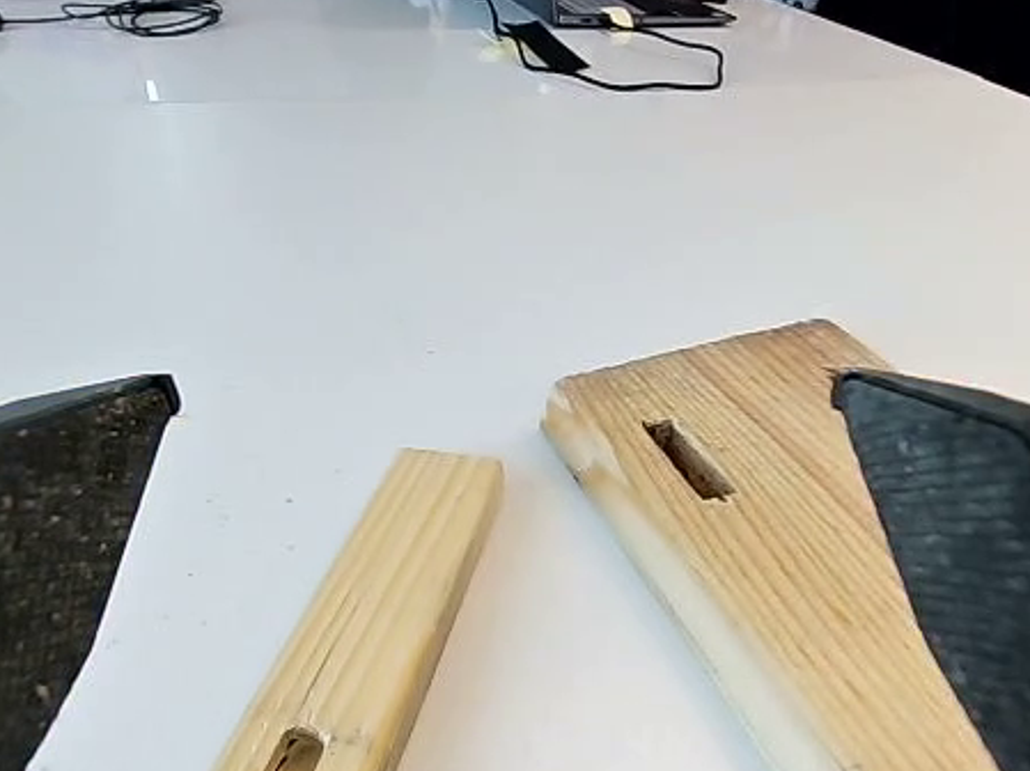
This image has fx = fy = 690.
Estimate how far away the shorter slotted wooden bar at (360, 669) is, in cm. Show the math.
Real span ≈ 3.6 cm
Edges: (294, 632), (420, 703)
Apparent span = √((420 − 294)² + (703 − 632)²) = 145 px
Depth = focal length × real span ÷ apparent span = 690 × 3.6 ÷ 145 = 17.1 cm
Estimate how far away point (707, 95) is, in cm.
62.6
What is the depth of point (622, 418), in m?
0.234
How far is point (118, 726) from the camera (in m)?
0.169
